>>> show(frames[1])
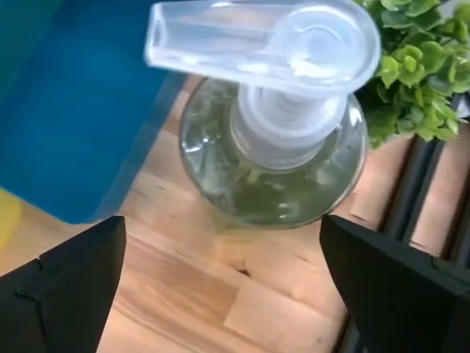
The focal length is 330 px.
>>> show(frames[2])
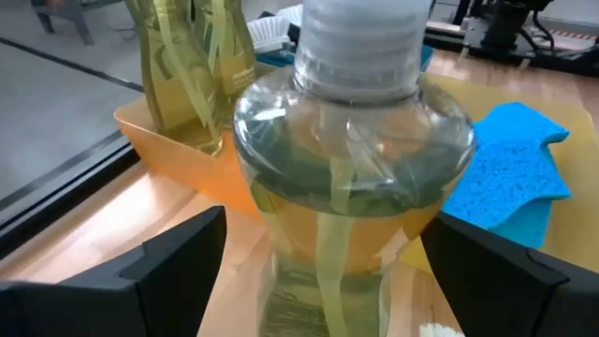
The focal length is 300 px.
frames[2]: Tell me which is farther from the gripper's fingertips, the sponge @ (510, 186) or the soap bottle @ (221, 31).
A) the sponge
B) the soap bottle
B
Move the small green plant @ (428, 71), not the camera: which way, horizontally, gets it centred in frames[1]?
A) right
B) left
B
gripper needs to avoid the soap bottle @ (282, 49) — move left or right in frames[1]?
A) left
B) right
A
